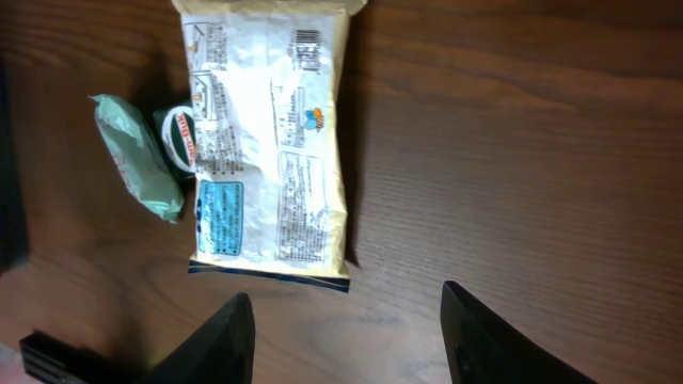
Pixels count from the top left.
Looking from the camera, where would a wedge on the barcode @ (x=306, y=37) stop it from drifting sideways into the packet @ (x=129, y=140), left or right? left
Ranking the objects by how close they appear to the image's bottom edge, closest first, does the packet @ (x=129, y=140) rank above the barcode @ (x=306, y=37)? yes
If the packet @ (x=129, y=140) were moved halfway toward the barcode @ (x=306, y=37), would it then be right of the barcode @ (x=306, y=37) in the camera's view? no
